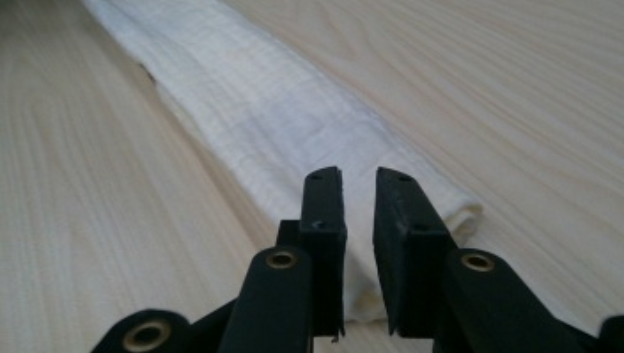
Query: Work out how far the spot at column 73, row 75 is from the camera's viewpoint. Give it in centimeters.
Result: approximately 24 cm
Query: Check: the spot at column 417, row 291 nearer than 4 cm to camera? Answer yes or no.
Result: no
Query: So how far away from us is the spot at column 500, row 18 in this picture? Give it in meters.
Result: approximately 0.24 m
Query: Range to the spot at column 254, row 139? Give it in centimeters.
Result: approximately 19 cm
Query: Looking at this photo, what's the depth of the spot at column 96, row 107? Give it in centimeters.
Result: approximately 22 cm
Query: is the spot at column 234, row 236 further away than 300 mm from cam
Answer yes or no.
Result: no
